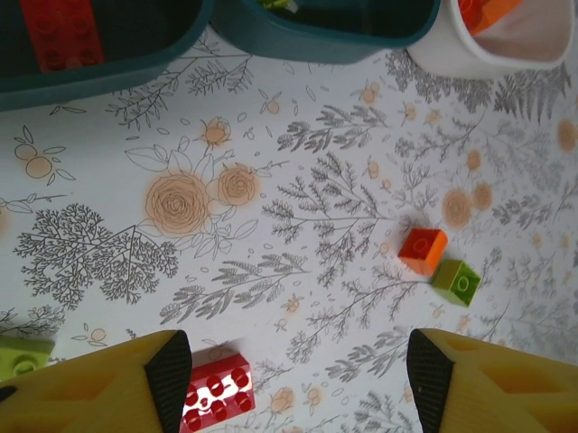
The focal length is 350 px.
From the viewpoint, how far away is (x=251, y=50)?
0.793ft

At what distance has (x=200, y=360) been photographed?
0.765ft

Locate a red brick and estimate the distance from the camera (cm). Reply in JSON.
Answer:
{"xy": [218, 394], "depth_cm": 21.7}

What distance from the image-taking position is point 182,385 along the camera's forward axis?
0.09 m

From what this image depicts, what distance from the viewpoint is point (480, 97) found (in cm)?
35.8

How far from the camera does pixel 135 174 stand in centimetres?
21.7

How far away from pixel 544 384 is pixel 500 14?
1.202 ft

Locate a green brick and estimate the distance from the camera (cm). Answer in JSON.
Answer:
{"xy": [456, 282], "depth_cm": 31.1}

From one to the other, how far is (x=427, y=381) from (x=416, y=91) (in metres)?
0.29

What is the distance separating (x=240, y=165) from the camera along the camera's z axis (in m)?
0.25

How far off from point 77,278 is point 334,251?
0.18 m

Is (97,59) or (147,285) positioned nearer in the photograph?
(97,59)

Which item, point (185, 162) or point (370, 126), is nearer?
point (185, 162)

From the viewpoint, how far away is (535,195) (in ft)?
1.31

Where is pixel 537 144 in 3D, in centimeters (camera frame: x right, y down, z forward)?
(28.3, -8.3, 40.1)

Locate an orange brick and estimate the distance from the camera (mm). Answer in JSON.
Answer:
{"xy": [422, 249], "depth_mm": 291}

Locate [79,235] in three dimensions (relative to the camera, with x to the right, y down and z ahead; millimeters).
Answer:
(-124, 11, 203)

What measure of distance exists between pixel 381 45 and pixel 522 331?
350 millimetres

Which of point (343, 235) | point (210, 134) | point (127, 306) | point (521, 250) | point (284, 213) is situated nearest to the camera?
point (127, 306)

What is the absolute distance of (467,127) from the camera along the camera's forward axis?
349mm
